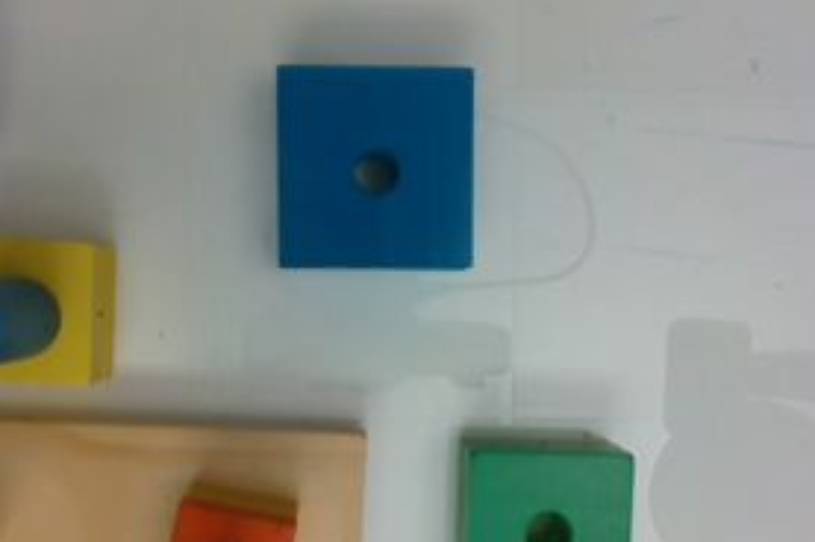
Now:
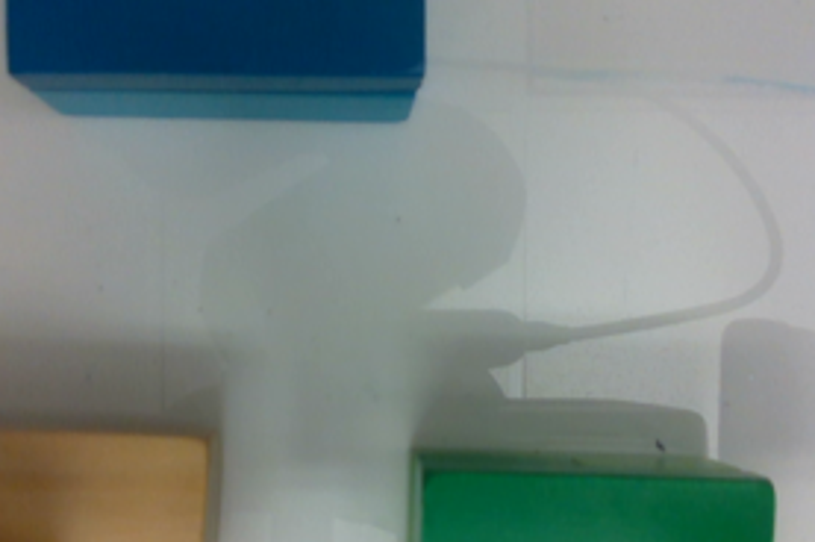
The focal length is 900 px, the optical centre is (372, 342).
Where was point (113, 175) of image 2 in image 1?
[310, 300]
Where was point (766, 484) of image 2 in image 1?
[631, 457]
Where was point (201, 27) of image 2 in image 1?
[370, 247]
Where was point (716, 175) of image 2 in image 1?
[616, 298]
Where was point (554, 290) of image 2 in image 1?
[534, 357]
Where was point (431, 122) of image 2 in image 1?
[471, 272]
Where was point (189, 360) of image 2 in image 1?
[348, 393]
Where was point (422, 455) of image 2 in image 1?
[468, 442]
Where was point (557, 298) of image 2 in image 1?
[535, 361]
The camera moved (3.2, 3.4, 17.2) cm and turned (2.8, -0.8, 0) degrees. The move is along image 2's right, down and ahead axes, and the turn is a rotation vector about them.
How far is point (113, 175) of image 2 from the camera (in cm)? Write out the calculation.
Match in image 1: (310, 300)
Lens distortion: small
Corrected for the turn = (310, 300) rotated by (-2.8, 0.8, 0) degrees = (323, 344)
Shift in x = 323 - 113 = 210 px
Pixels from centre = 323 - 372 = -49 px
Depth = (focal length * move right - pixels from centre * move ahead) / shift = (900 * 3.2 - (-49) * 17.2) / 210 = (2880 - (-842.8)) / 210 = 3722.8 / 210 = 17.7 cm
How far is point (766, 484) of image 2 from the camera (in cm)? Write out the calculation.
Match in image 1: (631, 457)
Lens distortion: small
Corrected for the turn = (631, 457) rotated by (-2.8, 0.8, 0) degrees = (647, 503)
Shift in x = 647 - 766 = -119 px
Pixels from centre = 647 - 372 = 275 px
Depth = (focal length * move right - pixels from centre * move ahead) / shift = (900 * 3.2 - 275 * 17.2) / (-119) = (2880 - 4730) / (-119) = -1850 / (-119) = 15.5 cm
